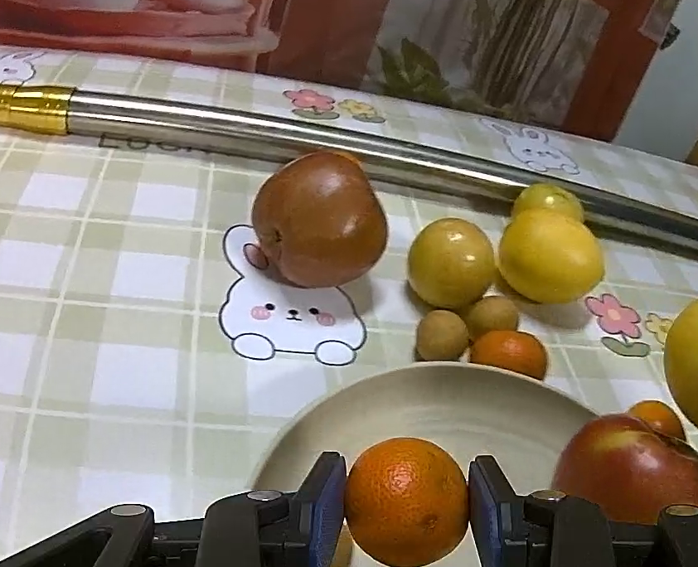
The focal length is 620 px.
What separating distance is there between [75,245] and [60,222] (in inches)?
0.84

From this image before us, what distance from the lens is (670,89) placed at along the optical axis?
1107 millimetres

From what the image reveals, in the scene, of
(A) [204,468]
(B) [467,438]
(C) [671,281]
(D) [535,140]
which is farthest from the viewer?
(D) [535,140]

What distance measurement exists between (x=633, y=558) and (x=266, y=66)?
691mm

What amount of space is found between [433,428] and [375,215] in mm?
103

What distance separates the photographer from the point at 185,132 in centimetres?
37.2

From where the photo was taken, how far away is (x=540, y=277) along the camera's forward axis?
0.334 meters

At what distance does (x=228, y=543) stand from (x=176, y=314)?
0.674ft

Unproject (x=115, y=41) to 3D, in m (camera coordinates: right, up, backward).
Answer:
(-0.263, 0.270, -0.623)

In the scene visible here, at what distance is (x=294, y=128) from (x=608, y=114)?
0.602 metres

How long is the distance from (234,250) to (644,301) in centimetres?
27.4

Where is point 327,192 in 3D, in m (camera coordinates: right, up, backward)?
(-0.010, 0.042, -0.288)

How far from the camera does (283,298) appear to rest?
0.308 meters

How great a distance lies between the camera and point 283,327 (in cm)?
29.5

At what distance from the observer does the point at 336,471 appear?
137 millimetres

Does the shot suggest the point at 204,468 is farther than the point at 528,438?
No

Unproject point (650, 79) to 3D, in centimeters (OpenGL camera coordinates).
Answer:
(58.4, 41.4, -107.9)

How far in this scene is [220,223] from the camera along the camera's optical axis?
33.9 centimetres

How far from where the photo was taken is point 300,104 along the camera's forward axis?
1.559 ft

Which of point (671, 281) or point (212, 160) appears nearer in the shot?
point (212, 160)

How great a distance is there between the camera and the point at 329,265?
0.292 m

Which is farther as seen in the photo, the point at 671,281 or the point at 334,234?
the point at 671,281

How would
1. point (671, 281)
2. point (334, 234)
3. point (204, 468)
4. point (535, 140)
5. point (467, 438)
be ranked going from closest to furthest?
point (204, 468) → point (467, 438) → point (334, 234) → point (671, 281) → point (535, 140)
